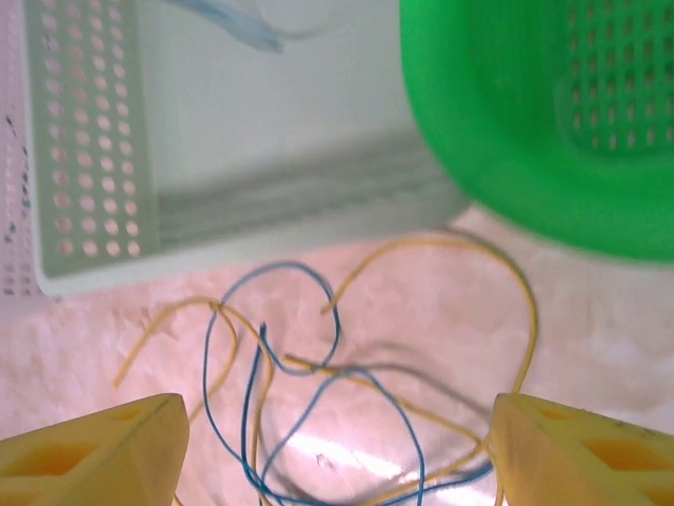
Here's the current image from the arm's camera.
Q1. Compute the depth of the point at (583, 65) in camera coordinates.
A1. 7.1 inches

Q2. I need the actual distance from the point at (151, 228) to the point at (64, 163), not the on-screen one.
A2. 2.7 inches

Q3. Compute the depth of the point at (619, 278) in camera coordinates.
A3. 7.0 inches

